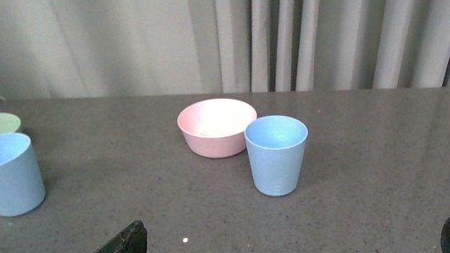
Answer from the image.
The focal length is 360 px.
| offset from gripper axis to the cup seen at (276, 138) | right: 1cm; down: 15cm |
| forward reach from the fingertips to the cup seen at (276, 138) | 34cm |
